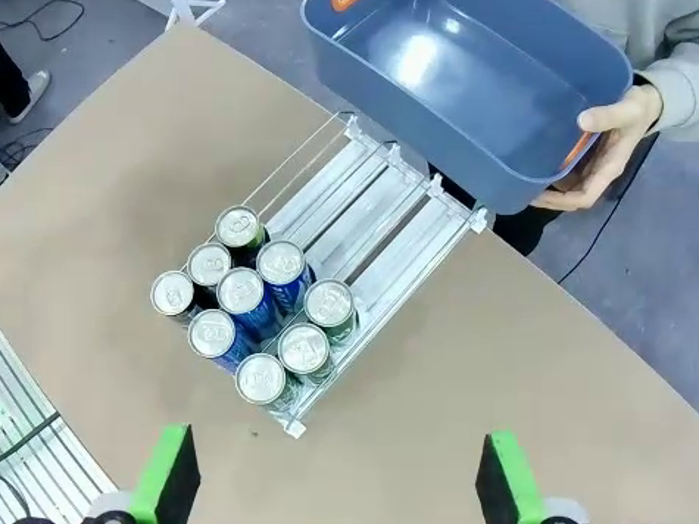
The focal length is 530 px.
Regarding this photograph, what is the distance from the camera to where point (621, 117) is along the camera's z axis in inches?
15.94

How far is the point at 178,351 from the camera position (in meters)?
0.673

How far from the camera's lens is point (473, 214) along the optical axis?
0.703 meters

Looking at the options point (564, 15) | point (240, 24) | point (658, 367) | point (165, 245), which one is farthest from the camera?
point (240, 24)

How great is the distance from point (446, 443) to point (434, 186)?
34.0cm

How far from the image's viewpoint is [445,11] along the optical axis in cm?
54.8

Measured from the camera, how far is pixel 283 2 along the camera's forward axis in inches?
79.46

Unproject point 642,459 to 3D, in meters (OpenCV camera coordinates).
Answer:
(0.388, 0.253, 0.589)

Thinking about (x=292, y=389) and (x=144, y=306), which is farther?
(x=144, y=306)

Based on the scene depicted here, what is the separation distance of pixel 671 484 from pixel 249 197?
0.712 m

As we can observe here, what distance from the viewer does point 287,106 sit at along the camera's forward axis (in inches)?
31.33

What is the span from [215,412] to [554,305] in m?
0.463

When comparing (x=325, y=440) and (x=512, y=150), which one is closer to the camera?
(x=512, y=150)

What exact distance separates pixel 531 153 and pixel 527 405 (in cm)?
31.6

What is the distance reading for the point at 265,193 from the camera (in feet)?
2.443

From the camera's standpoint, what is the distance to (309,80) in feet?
6.143

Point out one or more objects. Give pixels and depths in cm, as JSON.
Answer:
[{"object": "bin", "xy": [462, 61], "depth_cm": 53.5}, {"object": "cans", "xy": [252, 305], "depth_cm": 54.2}]

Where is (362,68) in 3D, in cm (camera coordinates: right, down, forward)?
(1.2, -16.6, 43.5)
